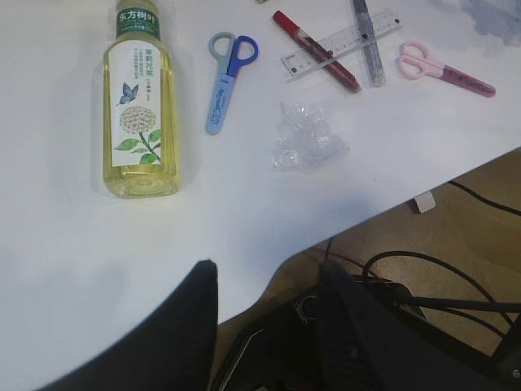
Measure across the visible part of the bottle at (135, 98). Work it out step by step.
Real size: about 6.1 cm
Edge pixels: (104, 98), (175, 98)
Apparent size = 175 - 104 = 71 px
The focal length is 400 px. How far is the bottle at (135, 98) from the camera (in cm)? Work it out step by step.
Depth = focal length * real size / apparent size = 400 * 6.1 / 71 = 34.4 cm
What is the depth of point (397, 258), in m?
1.21
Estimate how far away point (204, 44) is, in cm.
44.1
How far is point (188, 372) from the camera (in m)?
0.08
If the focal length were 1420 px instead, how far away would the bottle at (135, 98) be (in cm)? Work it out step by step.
Depth = focal length * real size / apparent size = 1420 * 6.1 / 71 = 122.0 cm
